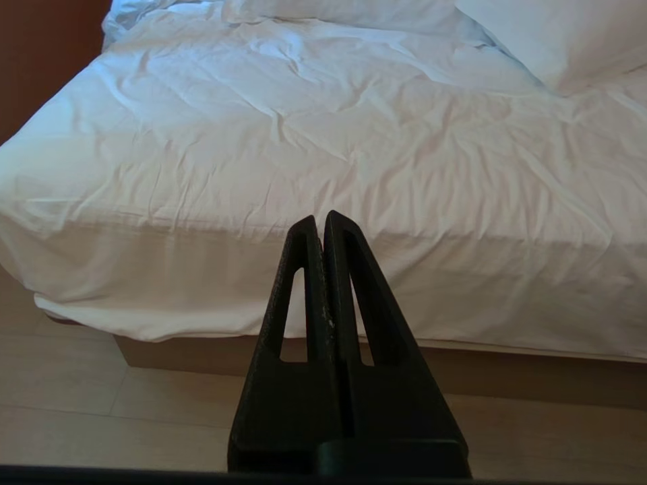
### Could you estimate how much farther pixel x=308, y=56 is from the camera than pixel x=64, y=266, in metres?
0.347

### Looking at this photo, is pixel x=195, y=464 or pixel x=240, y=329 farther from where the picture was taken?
pixel x=195, y=464

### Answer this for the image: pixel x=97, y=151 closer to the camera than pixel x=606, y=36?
Yes.

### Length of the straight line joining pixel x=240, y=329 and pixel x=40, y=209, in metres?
0.386

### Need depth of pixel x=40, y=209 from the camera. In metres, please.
0.670

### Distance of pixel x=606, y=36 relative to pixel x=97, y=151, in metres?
1.021

